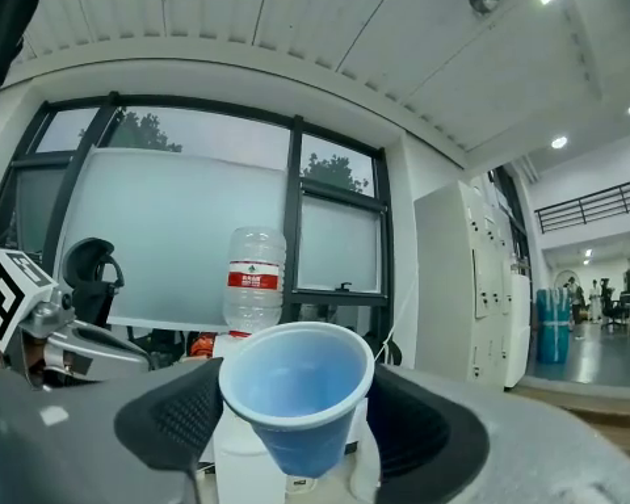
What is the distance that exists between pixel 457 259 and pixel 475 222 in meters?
0.279

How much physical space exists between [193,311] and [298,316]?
69.8 cm

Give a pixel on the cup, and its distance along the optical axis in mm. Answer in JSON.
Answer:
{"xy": [294, 400], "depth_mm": 95}

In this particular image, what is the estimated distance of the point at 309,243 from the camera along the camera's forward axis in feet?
4.585

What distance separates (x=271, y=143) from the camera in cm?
145.5

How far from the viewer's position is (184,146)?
3.905 feet

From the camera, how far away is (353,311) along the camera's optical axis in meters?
1.594

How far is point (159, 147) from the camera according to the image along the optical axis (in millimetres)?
1117

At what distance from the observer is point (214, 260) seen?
1142mm

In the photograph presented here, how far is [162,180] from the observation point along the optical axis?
109.2 cm

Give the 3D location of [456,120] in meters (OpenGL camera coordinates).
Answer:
(1.443, 1.352, -1.634)

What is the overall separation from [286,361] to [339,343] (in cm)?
3.0

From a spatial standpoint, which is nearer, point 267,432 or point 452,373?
point 267,432

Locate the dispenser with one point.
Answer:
(246, 479)

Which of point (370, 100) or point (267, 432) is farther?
point (370, 100)

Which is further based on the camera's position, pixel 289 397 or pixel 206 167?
pixel 206 167

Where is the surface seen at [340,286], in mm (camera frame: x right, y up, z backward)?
(189, -253, -1440)

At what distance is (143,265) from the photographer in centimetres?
96.3

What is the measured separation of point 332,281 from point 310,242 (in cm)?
32.7
